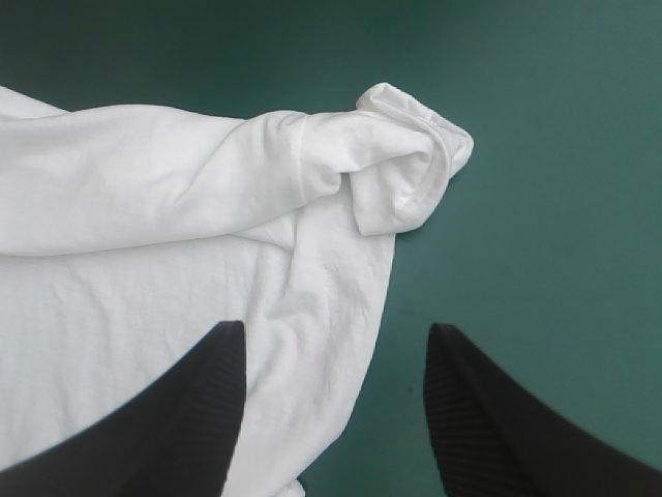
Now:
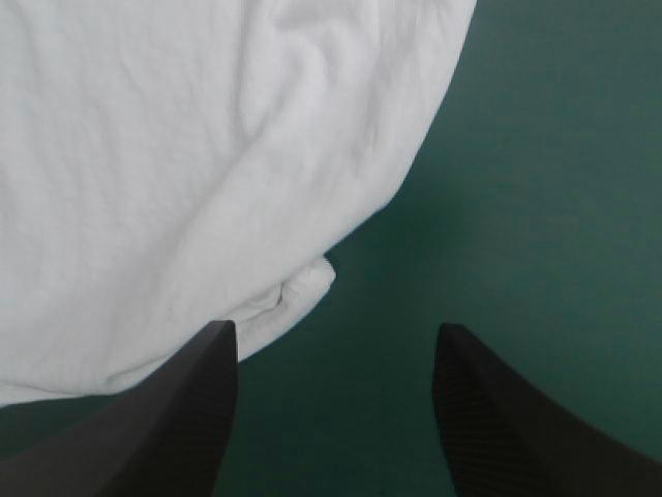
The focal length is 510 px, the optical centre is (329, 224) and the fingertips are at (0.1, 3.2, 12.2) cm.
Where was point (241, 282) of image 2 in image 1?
out of view
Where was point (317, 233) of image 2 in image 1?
[292, 461]
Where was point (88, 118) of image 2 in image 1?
[138, 380]
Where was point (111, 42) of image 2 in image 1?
[160, 329]
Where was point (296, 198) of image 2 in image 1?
[278, 435]
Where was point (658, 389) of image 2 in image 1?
out of view
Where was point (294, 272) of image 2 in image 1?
[277, 491]
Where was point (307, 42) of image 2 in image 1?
[286, 327]
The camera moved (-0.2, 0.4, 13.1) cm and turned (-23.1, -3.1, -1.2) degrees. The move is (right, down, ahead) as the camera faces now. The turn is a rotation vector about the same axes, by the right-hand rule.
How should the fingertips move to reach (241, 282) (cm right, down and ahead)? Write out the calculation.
Match in image 1: out of view, so can't triangulate
Estimated depth ≈ 23.2 cm
Right of the camera = (x − centre x) × depth / focal length = (241 − 329) × 23.2 / 510 = -4.0 cm
Down from the camera = (y − centre y) × depth / focal length = (282 − 224) × 23.2 / 510 = 2.6 cm
From the fingertips = (right, down, depth) − fingertips = (-4.0, 2.6, 23.2) − (0.1, 3.2, 12.2) = (-4.1, -0.6, 11.0) cm
Between the fingers? no
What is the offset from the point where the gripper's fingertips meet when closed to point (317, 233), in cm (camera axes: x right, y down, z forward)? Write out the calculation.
Match in image 1: (292, 461)
Lens distortion: small
With the camera's turn undone = (292, 461) rotated by (23.1, 3.1, 1.2) degrees = (320, 239)
Disparity in y = 239 − 233 = 6 px, too small to triangulate
Estimated depth ≈ 22.4 cm
Right of the camera = (x − centre x) × depth / focal length = (317 − 329) × 22.4 / 510 = -0.5 cm
Down from the camera = (y − centre y) × depth / focal length = (233 − 224) × 22.4 / 510 = 0.4 cm
From the fingertips = (right, down, depth) − fingertips = (-0.5, 0.4, 22.4) − (0.1, 3.2, 12.2) = (-0.6, -2.8, 10.2) cm
Between the fingers? no
